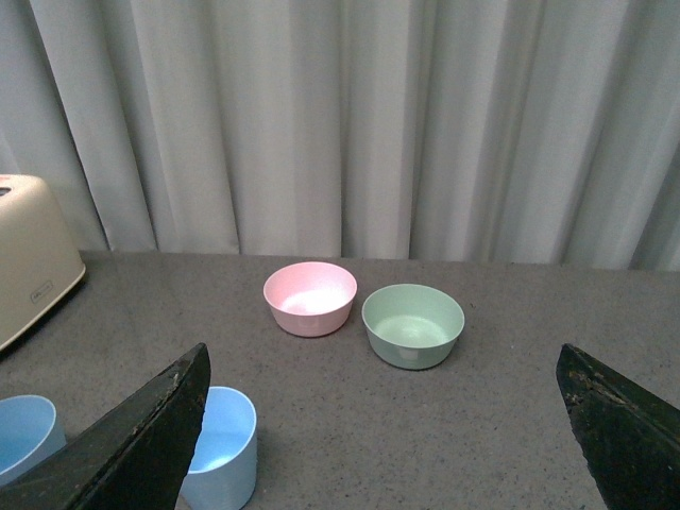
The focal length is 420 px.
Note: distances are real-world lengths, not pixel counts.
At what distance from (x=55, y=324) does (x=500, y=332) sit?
582mm

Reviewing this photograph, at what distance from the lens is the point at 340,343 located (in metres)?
0.52

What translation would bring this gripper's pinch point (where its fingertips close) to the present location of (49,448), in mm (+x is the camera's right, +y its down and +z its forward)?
(-231, 122, 221)

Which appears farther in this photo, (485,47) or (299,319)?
(485,47)

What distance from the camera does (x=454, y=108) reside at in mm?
602

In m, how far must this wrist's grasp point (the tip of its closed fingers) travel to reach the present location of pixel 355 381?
0.38

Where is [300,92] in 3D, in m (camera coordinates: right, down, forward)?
(-0.054, -0.223, 0.563)

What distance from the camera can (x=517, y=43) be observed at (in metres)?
0.55

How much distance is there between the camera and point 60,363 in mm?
494

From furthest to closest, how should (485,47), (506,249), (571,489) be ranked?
(506,249) → (485,47) → (571,489)

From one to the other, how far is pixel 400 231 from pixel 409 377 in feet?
0.91

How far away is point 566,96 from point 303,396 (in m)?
0.53

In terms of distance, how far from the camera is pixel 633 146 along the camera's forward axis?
0.61m

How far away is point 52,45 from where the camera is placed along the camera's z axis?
53.3 cm

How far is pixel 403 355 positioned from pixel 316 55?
0.39 metres

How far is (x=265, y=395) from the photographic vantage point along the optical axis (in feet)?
1.47

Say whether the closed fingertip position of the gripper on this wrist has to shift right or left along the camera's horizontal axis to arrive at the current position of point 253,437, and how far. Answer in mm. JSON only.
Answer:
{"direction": "left", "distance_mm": 74}

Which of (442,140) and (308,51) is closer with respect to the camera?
(308,51)

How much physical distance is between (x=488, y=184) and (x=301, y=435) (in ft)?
1.50

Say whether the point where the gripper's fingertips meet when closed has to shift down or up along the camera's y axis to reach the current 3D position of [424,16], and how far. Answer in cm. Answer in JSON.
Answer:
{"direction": "up", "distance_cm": 33.1}

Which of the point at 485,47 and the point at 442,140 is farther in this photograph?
the point at 442,140

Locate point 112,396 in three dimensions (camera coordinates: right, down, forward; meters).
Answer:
(-0.245, 0.147, 0.450)

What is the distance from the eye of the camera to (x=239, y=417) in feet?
1.17

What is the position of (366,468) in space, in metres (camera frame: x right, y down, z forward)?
(0.023, 0.185, 0.375)

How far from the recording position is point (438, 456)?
38.4 cm

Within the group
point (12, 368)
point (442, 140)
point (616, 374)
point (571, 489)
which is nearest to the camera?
point (616, 374)

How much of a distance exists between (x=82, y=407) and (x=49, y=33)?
1.501ft
